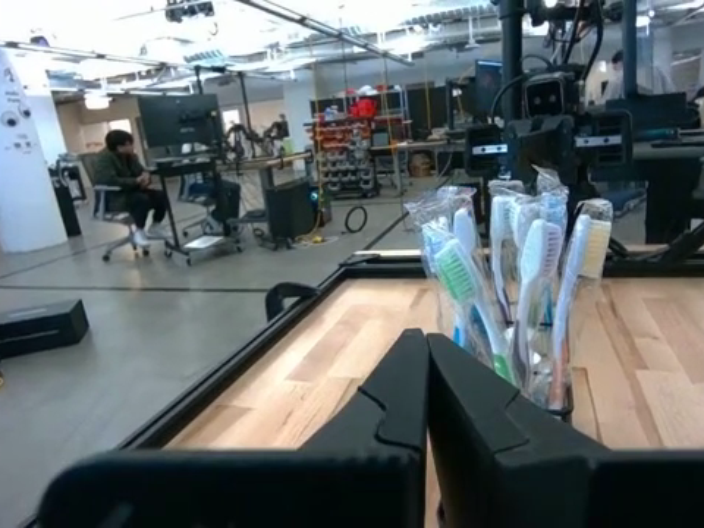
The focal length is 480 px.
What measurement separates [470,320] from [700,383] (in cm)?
29.9

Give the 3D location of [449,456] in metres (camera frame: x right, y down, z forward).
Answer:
(0.017, 0.033, 0.081)

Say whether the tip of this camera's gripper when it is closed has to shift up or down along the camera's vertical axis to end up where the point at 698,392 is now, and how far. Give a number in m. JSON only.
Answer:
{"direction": "down", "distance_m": 0.092}

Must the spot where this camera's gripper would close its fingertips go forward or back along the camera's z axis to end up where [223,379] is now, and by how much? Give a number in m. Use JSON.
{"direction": "forward", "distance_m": 0.402}

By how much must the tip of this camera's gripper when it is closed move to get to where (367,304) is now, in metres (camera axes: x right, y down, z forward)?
(0.006, 0.038, 0.576)

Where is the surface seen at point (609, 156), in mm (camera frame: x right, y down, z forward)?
(297, -124, 528)

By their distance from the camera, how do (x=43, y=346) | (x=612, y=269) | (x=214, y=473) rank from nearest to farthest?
1. (x=214, y=473)
2. (x=612, y=269)
3. (x=43, y=346)

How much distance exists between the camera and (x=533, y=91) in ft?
1.868

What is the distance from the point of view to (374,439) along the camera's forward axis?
0.197ft

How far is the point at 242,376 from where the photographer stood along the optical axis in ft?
1.739

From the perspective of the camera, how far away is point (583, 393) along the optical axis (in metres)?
0.415

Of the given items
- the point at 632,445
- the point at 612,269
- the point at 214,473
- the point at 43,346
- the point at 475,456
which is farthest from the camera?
the point at 43,346

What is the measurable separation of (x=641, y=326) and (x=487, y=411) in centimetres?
54.6

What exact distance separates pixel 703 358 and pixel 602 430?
16.2 cm

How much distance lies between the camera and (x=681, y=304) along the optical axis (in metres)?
0.553

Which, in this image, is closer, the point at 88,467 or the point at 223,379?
the point at 88,467

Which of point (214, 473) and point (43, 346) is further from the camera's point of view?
point (43, 346)

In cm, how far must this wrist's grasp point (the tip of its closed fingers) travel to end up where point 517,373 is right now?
16.3

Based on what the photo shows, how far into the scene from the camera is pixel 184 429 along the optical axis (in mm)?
450

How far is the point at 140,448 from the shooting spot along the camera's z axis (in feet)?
1.340

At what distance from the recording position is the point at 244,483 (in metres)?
0.036

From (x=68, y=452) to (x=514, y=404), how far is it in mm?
1964

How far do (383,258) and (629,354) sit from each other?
1.465ft

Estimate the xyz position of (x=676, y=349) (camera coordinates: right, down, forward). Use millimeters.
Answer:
(331, 88, 460)

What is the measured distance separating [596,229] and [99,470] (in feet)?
0.800

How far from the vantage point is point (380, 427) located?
0.207 feet

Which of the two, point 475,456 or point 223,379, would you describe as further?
point 223,379
